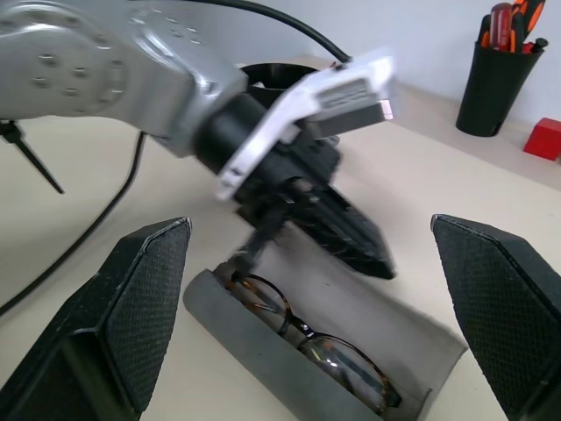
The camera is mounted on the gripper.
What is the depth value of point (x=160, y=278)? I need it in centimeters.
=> 7.9 cm
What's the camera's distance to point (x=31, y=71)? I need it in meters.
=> 0.146 m
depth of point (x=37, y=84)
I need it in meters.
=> 0.152 m
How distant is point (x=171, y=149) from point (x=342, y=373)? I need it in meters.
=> 0.156 m
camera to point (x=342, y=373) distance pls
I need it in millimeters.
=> 184 mm
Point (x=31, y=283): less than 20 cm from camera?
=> No
